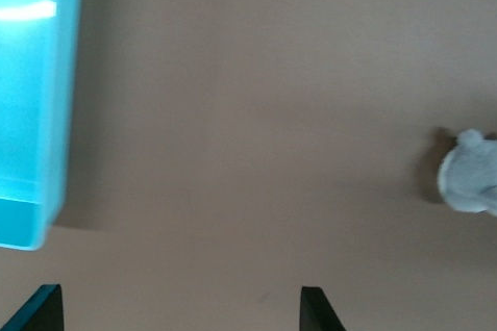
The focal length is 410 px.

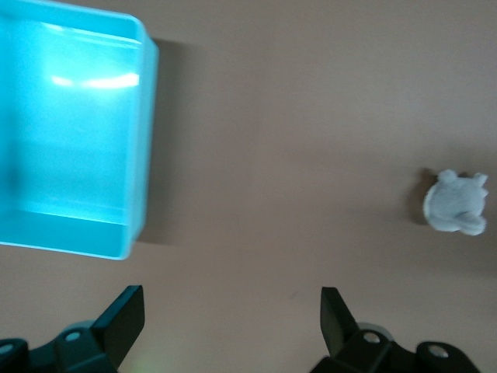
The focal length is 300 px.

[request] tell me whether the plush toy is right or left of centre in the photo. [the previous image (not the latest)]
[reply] right
